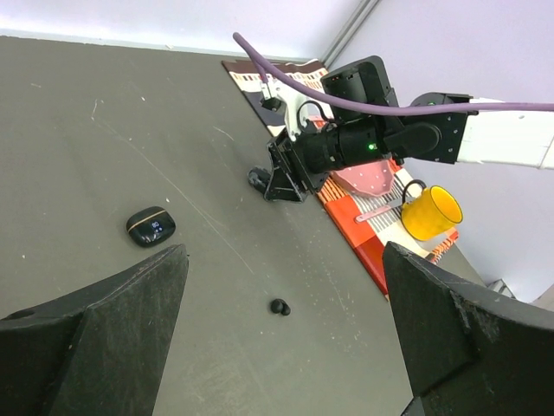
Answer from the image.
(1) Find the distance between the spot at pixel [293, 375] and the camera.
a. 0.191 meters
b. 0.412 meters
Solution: b
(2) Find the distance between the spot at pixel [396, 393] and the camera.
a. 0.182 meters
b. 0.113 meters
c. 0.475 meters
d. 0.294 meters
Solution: c
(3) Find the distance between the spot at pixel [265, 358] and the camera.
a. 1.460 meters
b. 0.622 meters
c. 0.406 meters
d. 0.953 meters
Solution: c
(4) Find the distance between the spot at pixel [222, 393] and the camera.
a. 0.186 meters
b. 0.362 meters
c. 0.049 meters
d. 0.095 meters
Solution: b
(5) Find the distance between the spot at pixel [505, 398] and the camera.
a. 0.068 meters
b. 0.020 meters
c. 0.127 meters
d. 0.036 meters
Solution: a
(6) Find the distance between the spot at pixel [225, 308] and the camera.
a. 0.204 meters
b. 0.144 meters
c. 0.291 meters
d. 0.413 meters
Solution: d
